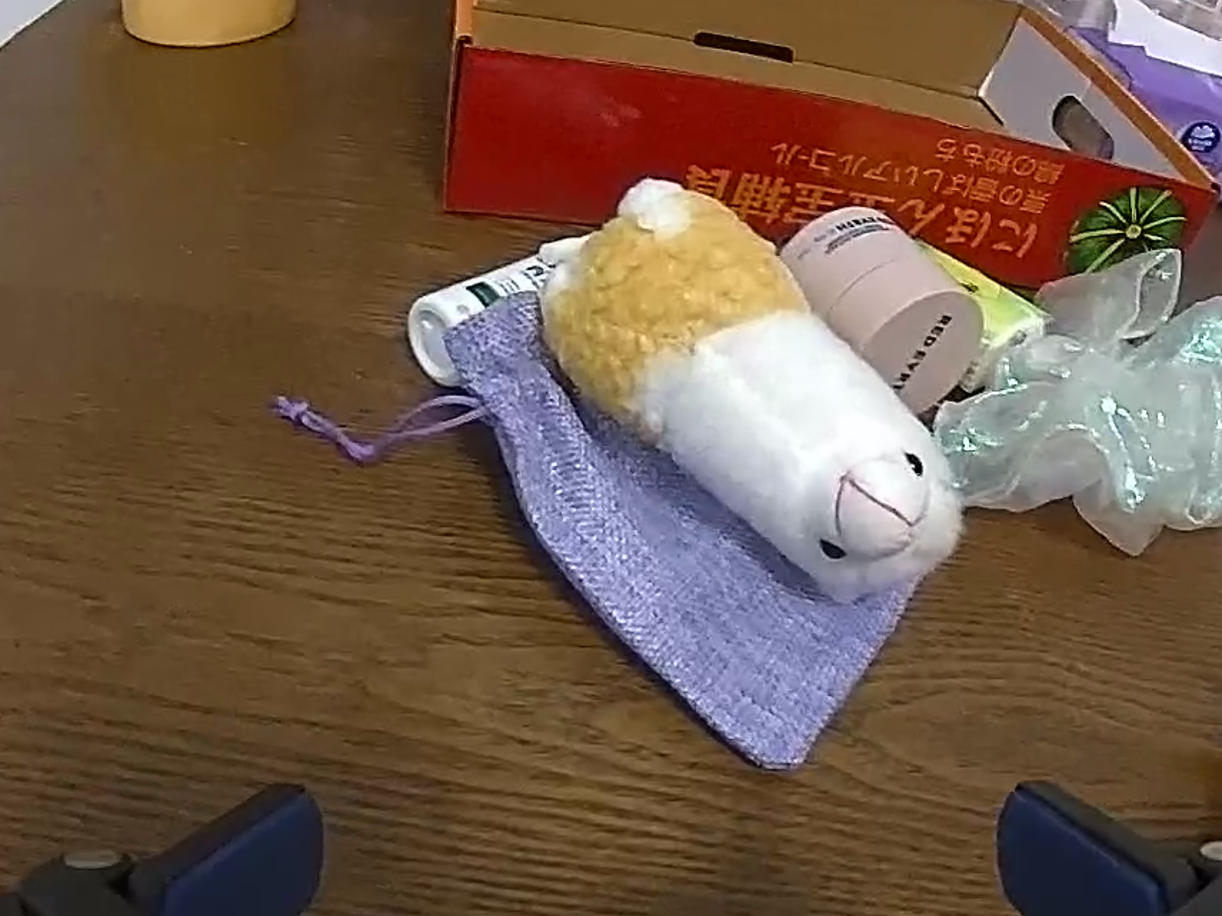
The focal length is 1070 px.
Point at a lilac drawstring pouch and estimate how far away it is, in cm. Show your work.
Pixel: (672, 553)
Endpoints: (456, 377), (851, 693)
Apparent span = √((851 - 456)² + (693 - 377)²) = 506 px
True span ≈ 12.8 cm
Distance = focal length · true span / apparent span = 1070 · 12.8 / 506 = 27.1 cm
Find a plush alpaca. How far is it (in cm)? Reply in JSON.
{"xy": [756, 397], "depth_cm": 24.6}
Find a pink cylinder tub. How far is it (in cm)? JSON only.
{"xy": [888, 297], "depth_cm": 31.3}
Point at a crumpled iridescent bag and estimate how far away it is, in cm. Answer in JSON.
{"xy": [1144, 440], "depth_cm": 30.3}
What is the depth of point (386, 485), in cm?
28.6
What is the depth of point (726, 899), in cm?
22.4
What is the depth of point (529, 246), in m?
0.38
